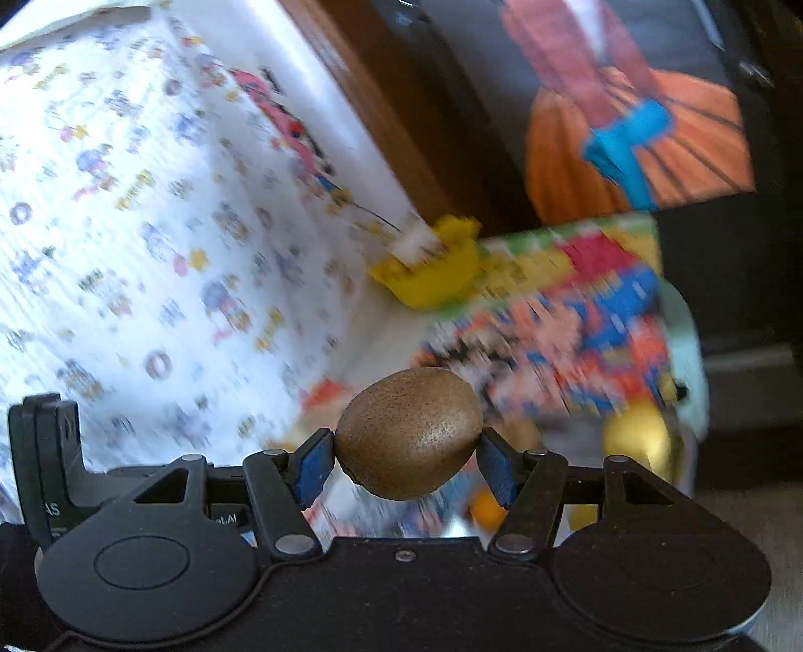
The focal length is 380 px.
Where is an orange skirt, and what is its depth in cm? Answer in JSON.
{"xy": [701, 161], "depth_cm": 57.4}
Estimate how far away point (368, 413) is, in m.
0.121
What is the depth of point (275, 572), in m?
0.048
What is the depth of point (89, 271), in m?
0.329
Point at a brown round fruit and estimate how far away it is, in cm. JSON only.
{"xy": [411, 431], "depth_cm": 11.5}
